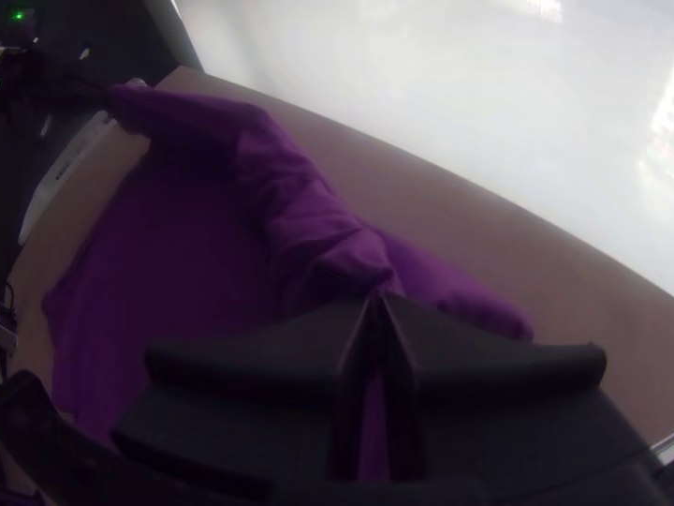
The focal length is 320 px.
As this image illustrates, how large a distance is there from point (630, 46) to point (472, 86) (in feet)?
0.631

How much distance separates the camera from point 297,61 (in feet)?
1.693

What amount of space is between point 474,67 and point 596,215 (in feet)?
0.763

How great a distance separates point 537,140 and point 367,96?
0.891 ft

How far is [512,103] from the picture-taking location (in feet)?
0.922

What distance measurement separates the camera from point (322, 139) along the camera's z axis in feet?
1.006

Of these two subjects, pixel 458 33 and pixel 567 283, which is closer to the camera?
pixel 567 283

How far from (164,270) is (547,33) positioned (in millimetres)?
424

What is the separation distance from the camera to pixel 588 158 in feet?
0.825

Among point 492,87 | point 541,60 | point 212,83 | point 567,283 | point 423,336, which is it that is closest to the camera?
point 423,336

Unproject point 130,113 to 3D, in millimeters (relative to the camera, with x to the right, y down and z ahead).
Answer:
(-237, -143, 280)

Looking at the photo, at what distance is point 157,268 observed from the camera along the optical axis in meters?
0.287

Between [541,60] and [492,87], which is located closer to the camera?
[541,60]

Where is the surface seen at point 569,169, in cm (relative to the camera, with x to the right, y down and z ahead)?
(25.9, -8.8, 28.2)

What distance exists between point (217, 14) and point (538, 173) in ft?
2.482

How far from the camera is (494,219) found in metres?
0.212

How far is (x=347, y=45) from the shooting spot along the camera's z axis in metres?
0.398

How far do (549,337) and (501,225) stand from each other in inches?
3.46

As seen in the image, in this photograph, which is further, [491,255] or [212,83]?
[212,83]

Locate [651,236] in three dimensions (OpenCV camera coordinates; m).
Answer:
(0.357, -0.005, 0.236)

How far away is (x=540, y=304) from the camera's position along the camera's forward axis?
0.175m

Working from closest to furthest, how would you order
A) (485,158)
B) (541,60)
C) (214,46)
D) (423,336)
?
(423,336) → (541,60) → (485,158) → (214,46)

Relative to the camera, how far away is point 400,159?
26.4cm
